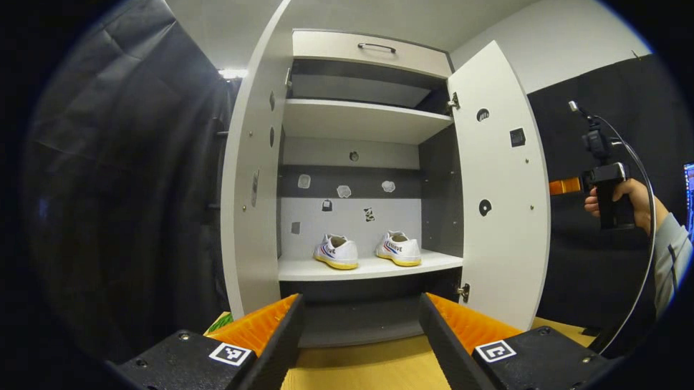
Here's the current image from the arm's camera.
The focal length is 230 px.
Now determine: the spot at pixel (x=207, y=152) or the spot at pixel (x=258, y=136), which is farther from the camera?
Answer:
The spot at pixel (x=207, y=152) is farther.
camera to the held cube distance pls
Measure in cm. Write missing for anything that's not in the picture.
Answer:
missing
